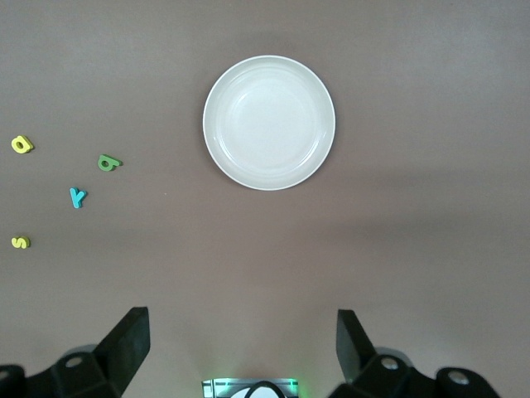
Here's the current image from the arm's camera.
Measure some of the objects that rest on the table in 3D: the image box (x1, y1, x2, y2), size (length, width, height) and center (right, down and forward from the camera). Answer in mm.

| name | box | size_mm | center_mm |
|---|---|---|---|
| white plate | [203, 56, 335, 191] | [193, 192, 20] | [5, -112, 494] |

